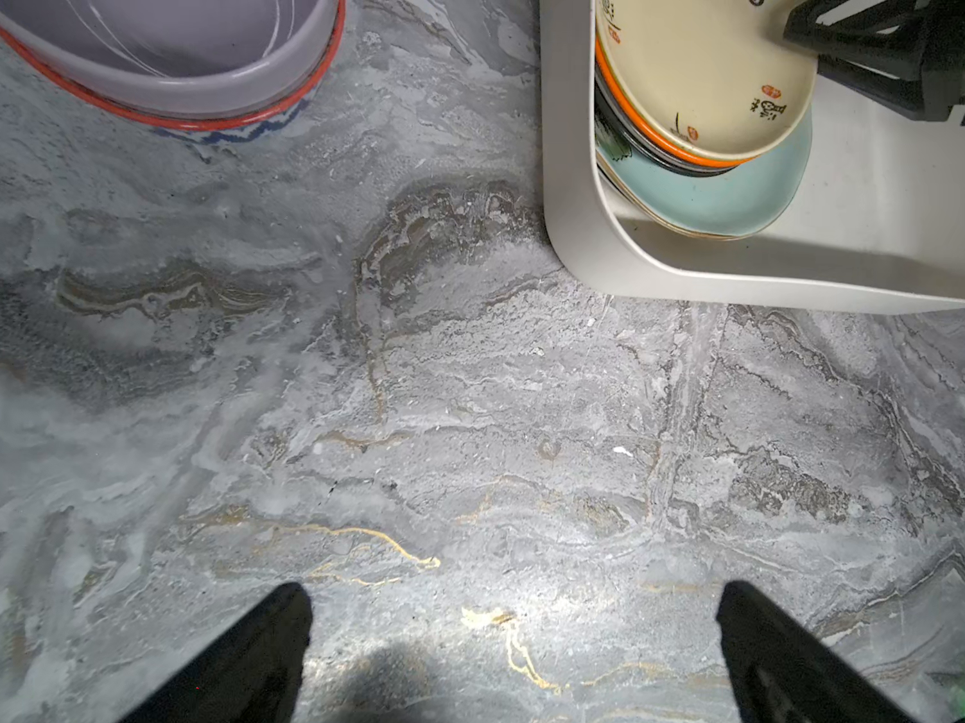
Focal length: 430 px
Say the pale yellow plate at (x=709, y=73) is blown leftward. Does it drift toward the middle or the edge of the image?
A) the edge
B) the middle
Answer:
B
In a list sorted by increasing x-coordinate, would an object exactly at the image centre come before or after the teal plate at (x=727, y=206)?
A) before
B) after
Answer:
A
